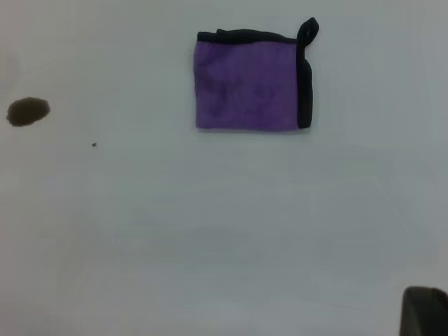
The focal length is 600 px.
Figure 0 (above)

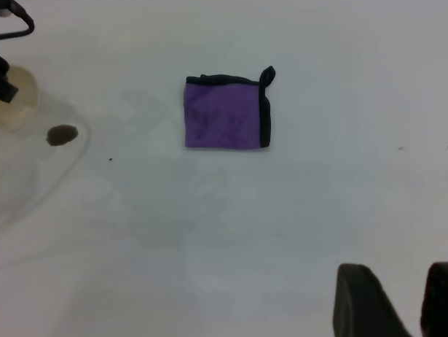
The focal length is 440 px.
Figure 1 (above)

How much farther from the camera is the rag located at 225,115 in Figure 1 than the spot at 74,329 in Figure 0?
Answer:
10.9 centimetres
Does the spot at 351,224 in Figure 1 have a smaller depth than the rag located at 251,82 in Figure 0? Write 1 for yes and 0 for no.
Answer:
1
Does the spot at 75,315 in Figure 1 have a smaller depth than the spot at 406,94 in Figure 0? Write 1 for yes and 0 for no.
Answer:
1
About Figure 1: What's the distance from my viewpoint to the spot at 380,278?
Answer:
48.0 centimetres
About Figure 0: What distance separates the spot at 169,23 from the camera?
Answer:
65.6 centimetres
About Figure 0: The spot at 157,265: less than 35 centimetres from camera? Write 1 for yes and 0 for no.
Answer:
0
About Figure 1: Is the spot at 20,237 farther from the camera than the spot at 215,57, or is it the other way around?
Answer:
The spot at 215,57
